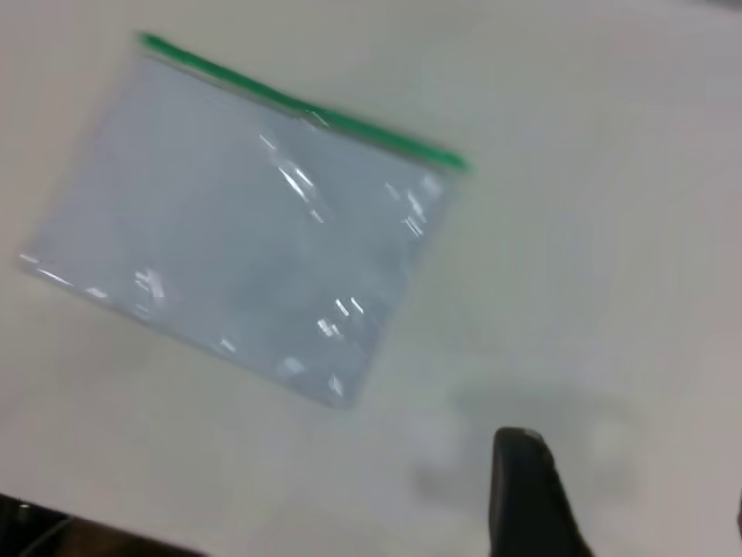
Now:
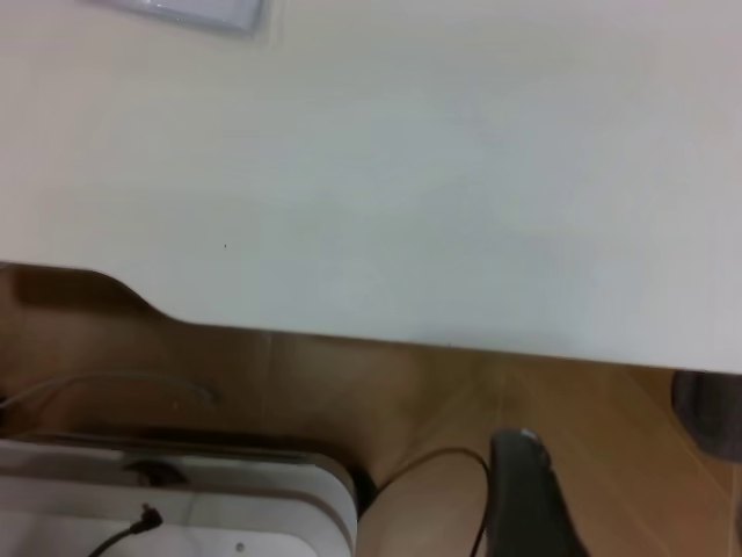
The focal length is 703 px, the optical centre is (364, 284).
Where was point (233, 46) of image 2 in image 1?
[334, 411]
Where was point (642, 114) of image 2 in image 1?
[625, 518]
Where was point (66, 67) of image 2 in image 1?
[217, 407]
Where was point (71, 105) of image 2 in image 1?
[215, 434]
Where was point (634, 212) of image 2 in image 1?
out of view
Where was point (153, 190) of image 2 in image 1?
[259, 506]
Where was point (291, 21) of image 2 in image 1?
[378, 400]
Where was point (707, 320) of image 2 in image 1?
out of view
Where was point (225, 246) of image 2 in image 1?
out of view
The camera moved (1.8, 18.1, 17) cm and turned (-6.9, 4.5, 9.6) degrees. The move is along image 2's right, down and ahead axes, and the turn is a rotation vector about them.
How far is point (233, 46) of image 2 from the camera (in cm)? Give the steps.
In image 1: (334, 411)
Lens distortion: small
With the camera's turn undone = (334, 411) rotated by (6.9, -4.5, -9.6) degrees = (294, 334)
Parallax in y = 334 − 46 = 288 px
Pixels from centre = 334 − 284 = 50 px
Depth = (focal length × move down − pixels from centre × move ahead) / parallax = (703 × 18.1 − 50 × 17) / 288 = (12724.3 − 850) / 288 = 11874.3 / 288 = 41.2 cm
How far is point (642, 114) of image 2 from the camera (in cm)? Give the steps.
In image 1: (625, 518)
Lens distortion: small
With the camera's turn undone = (625, 518) rotated by (6.9, -4.5, -9.6) degrees = (584, 383)
Parallax in y = 383 − 114 = 269 px
Pixels from centre = 383 − 284 = 99 px
Depth = (focal length × move down − pixels from centre × move ahead) / parallax = (703 × 18.1 − 99 × 17) / 269 = (12724.3 − 1683) / 269 = 11041.3 / 269 = 41.0 cm
